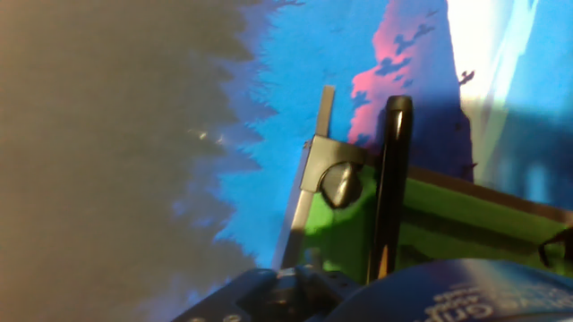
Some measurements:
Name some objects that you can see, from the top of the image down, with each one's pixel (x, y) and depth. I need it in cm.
- black pen: [396, 123], 25.9 cm
- green board with metal frame: [444, 217], 28.4 cm

